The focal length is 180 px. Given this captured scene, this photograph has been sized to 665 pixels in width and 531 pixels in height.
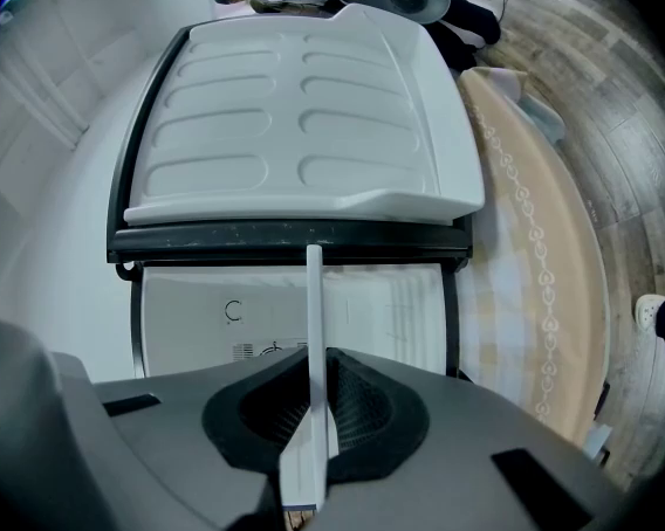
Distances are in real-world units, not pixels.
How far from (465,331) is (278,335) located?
379mm

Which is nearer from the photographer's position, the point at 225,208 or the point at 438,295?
the point at 225,208

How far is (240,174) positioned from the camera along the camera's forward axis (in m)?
0.153

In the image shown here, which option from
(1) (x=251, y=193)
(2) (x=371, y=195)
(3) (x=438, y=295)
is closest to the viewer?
(2) (x=371, y=195)

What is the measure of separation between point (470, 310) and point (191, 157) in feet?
1.405

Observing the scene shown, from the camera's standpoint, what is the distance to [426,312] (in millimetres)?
269

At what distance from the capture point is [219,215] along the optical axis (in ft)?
0.466

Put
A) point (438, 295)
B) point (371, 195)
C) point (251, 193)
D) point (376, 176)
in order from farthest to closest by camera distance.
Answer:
point (438, 295) → point (376, 176) → point (251, 193) → point (371, 195)

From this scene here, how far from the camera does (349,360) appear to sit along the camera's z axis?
88 millimetres

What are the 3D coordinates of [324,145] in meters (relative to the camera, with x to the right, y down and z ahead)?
(-0.007, -0.129, 0.169)

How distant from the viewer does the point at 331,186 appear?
0.569 feet

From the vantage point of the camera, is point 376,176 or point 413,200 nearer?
point 413,200

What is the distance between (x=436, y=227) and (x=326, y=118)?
17.9cm

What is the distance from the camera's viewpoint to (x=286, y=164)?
0.162 m

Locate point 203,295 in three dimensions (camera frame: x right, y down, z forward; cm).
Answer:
(-27.9, 6.6, 32.7)

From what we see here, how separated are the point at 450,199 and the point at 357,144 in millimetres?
116

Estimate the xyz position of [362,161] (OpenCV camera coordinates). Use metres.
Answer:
(0.034, -0.114, 0.179)

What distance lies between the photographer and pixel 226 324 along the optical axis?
0.364m

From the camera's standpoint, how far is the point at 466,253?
0.702 ft

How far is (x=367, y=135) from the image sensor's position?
0.179m

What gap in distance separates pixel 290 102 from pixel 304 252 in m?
0.176

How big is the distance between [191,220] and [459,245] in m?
0.307

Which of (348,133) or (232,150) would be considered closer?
(232,150)
